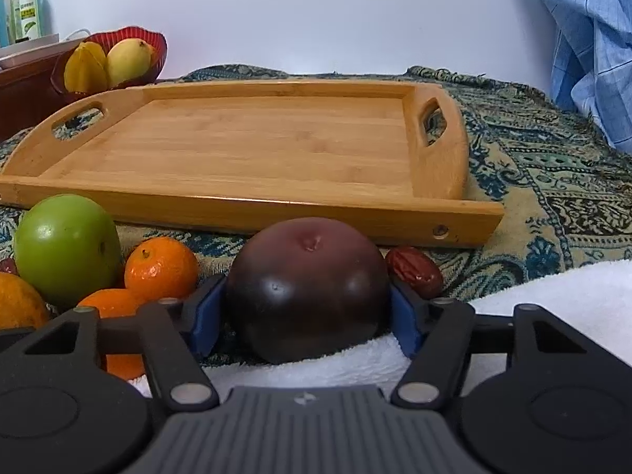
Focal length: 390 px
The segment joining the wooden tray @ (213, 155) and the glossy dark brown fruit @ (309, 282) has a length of 0.20 m.
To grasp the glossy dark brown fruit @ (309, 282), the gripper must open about 0.06 m.
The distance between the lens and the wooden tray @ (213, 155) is 0.29 m.
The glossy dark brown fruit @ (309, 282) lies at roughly 0.12 m from the camera.
